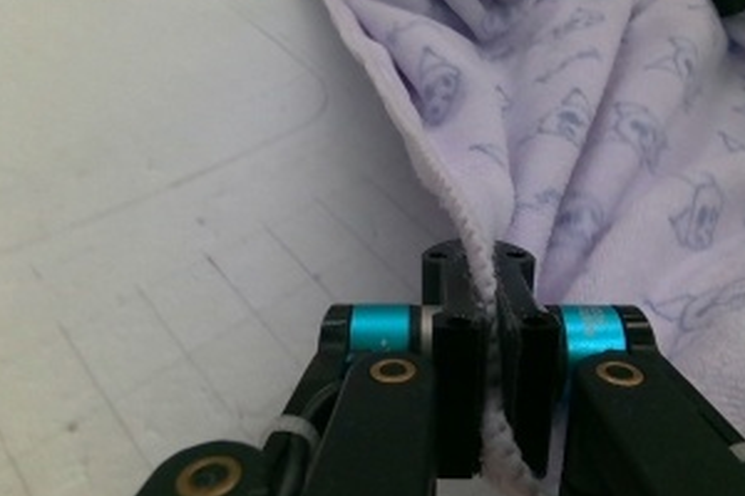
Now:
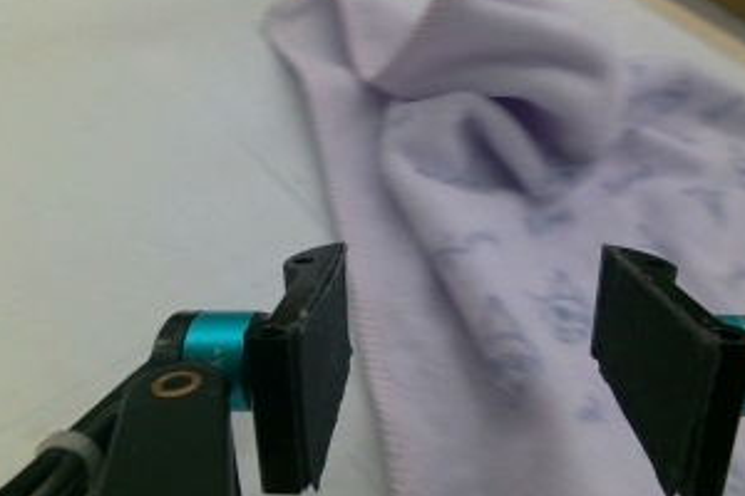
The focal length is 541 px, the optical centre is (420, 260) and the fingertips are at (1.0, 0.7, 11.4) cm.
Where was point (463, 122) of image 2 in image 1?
out of view
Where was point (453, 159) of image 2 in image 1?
[414, 3]
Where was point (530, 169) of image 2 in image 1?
[472, 11]
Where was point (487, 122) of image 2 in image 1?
out of view
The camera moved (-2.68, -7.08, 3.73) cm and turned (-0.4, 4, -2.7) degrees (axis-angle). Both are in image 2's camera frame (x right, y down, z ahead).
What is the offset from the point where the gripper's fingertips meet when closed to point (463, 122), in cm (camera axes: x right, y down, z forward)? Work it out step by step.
In image 1: out of view, so can't triangulate
Depth by eye ≈ 20.8 cm
Right of the camera = (x − centre x) × depth / focal length = (463 − 420) × 20.8 / 541 = 1.7 cm
Down from the camera = (y − centre y) × depth / focal length = (122 − 260) × 20.8 / 541 = -5.3 cm
Offset = (right, down, depth) − fingertips = (1.7, -5.3, 20.8) − (1.0, 0.7, 11.4) = (0.7, -6.0, 9.4) cm
Between the fingers? no
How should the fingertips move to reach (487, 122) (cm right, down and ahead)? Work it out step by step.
In image 1: out of view, so can't triangulate
Depth by eye ≈ 20.9 cm
Right of the camera = (x − centre x) × depth / focal length = (487 − 420) × 20.9 / 541 = 2.6 cm
Down from the camera = (y − centre y) × depth / focal length = (122 − 260) × 20.9 / 541 = -5.3 cm
Offset = (right, down, depth) − fingertips = (2.6, -5.3, 20.9) − (1.0, 0.7, 11.4) = (1.6, -6.0, 9.5) cm
Between the fingers? no
